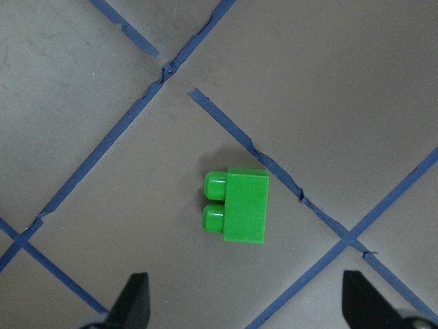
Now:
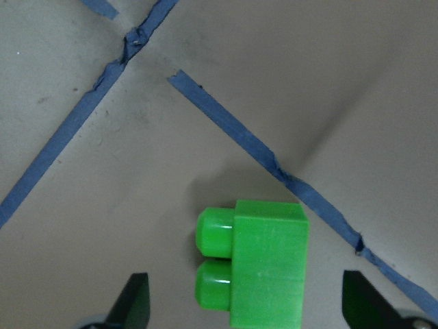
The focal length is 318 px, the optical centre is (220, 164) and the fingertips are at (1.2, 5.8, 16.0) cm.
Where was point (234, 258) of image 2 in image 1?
[226, 199]
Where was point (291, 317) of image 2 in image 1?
[258, 232]
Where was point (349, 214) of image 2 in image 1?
[295, 177]
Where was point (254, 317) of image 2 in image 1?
[237, 233]
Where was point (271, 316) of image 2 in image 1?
[246, 232]
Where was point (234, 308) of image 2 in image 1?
[225, 228]
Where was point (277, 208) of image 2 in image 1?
[252, 171]
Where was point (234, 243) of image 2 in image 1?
[226, 190]
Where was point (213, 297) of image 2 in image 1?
[213, 223]
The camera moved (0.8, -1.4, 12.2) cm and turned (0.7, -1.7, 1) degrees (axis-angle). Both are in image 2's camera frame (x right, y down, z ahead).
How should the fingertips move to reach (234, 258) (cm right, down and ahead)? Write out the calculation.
In image 1: (226, 199)
Lens distortion: small
Without the rotation = (226, 199) rotated by (-0.7, 1.7, -1) degrees = (236, 203)
Parallax in y = 203 - 258 = -55 px
Pixels from centre = 203 - 164 = 39 px
Depth = (focal length × move down - pixels from centre × move ahead) / parallax = (318 × (-1.4) - 39 × 12.2) / (-55) = (-445.2 - 475.8) / (-55) = -921 / (-55) = 16.7 cm
Right of the camera = (x - centre x) × depth / focal length = (234 - 220) × 16.7 / 318 = 0.7 cm
Down from the camera = (y - centre y) × depth / focal length = (258 - 164) × 16.7 / 318 = 4.9 cm
Offset = (right, down, depth) - fingertips = (0.7, 4.9, 16.7) - (1.2, 5.8, 16.0) = (-0.5, -0.9, 0.7) cm
Between the fingers? maybe
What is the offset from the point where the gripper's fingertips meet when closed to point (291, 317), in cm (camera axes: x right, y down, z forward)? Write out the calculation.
In image 1: (258, 232)
Lens distortion: small
Without the rotation = (258, 232) rotated by (-0.7, 1.7, -1) degrees = (269, 236)
Parallax in y = 236 - 317 = -81 px
Pixels from centre = 236 - 164 = 72 px
Depth = (focal length × move down - pixels from centre × move ahead) / parallax = (318 × (-1.4) - 72 × 12.2) / (-81) = (-445.2 - 878.4) / (-81) = -1323.6 / (-81) = 16.3 cm
Right of the camera = (x - centre x) × depth / focal length = (291 - 220) × 16.3 / 318 = 3.6 cm
Down from the camera = (y - centre y) × depth / focal length = (317 - 164) × 16.3 / 318 = 7.8 cm
Offset = (right, down, depth) - fingertips = (3.6, 7.8, 16.3) - (1.2, 5.8, 16.0) = (2.4, 2.0, 0.3) cm
Between the fingers? no
